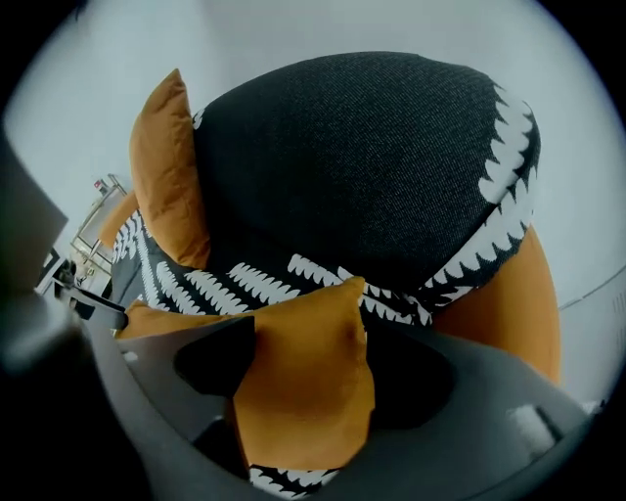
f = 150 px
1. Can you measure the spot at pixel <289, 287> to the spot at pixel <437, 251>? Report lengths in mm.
Approx. 197 mm
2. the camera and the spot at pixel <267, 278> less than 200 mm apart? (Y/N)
N
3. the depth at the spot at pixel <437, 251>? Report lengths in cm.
Approx. 12 cm
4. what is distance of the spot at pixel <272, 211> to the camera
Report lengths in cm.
Approx. 22 cm
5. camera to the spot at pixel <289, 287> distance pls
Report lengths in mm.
Approx. 220 mm
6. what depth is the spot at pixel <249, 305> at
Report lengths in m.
Approx. 0.21 m
